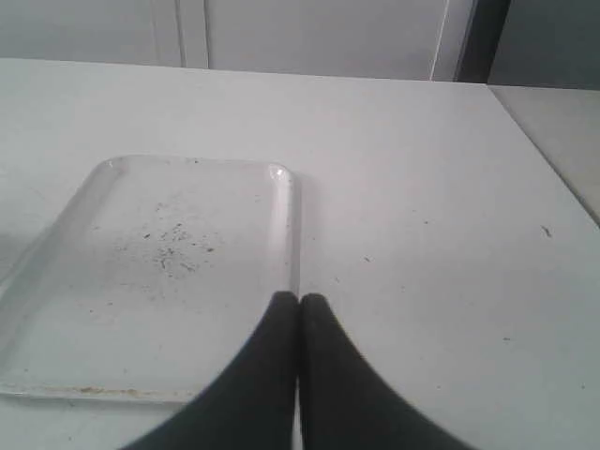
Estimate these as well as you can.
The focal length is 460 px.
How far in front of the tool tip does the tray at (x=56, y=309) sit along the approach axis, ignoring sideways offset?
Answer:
175 mm
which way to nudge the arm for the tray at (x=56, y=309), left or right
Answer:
left
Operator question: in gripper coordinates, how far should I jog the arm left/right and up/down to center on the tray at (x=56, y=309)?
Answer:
left: 163 mm and down: 107 mm
